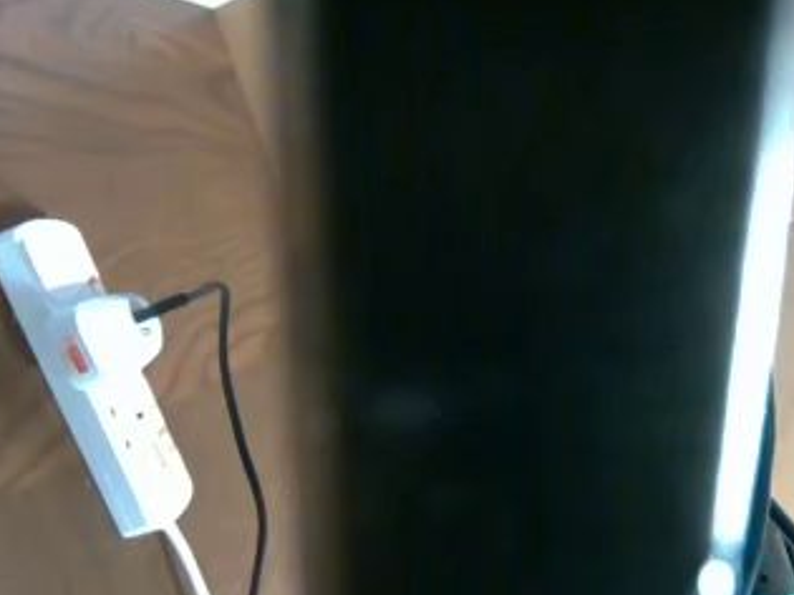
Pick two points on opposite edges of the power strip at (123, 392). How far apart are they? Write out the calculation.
Real size ~ 20.2 cm
Opposite edges: (41, 221), (180, 512)
Apparent size = sqrt((180 - 41)**2 + (512 - 221)**2) = 322 px
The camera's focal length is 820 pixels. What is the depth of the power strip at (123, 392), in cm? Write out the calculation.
Distance = focal length * real size / apparent size = 820 * 20.2 / 322 = 51.4 cm
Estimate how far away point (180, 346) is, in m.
0.640
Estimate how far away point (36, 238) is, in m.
0.488
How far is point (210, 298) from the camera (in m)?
0.704
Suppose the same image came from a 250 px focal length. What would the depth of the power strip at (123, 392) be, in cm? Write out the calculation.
Distance = focal length * real size / apparent size = 250 * 20.2 / 322 = 15.7 cm
